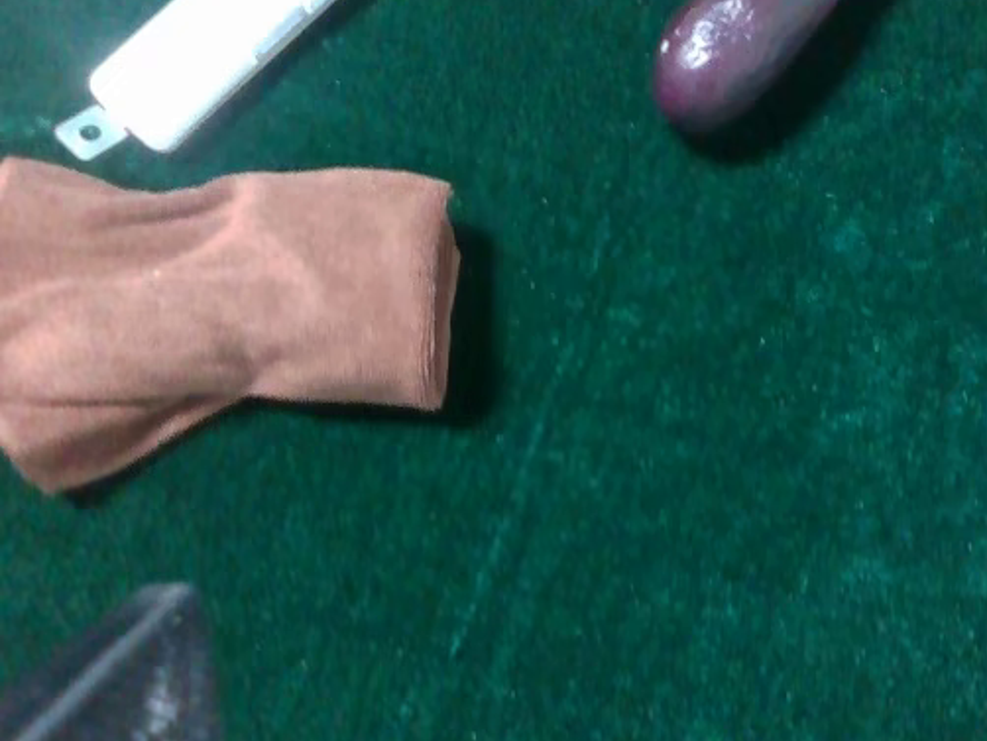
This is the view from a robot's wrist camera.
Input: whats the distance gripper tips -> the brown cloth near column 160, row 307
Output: 324 millimeters
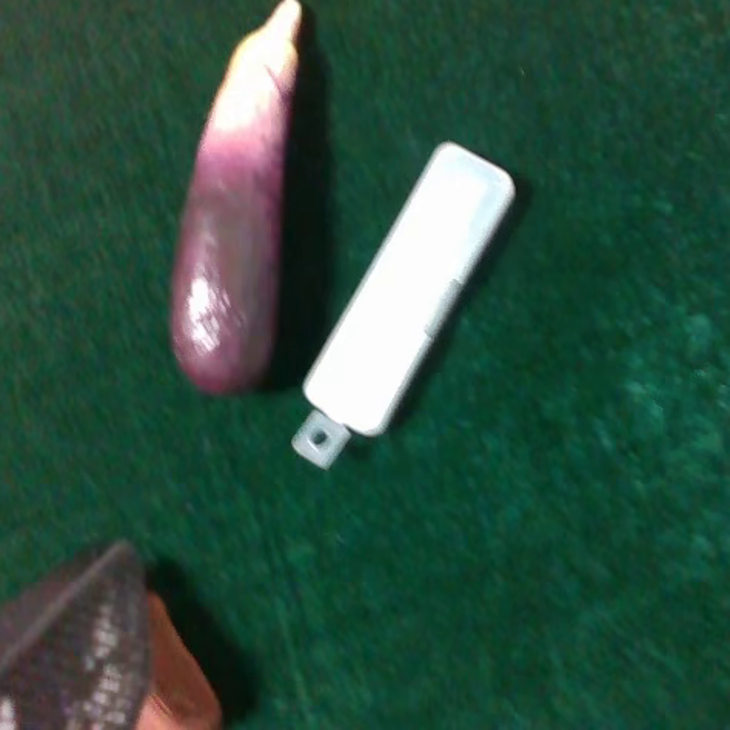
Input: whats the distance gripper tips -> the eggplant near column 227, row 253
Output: 291 millimeters
